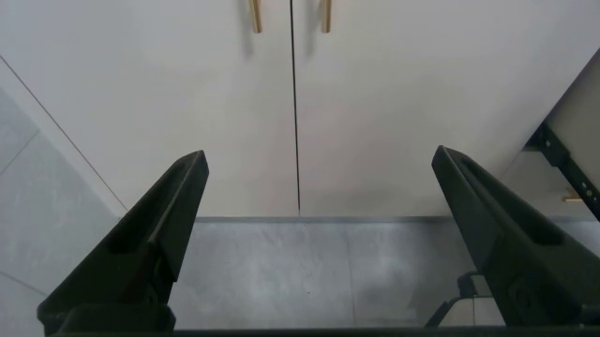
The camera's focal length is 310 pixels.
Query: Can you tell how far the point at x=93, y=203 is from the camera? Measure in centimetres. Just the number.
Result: 61.6
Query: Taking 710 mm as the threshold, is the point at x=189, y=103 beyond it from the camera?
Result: no
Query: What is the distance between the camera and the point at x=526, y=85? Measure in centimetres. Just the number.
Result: 43.8
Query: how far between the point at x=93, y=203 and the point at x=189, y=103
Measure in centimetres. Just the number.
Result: 35.0
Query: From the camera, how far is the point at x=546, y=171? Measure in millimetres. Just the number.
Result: 594
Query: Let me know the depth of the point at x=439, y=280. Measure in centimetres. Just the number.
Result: 73.8
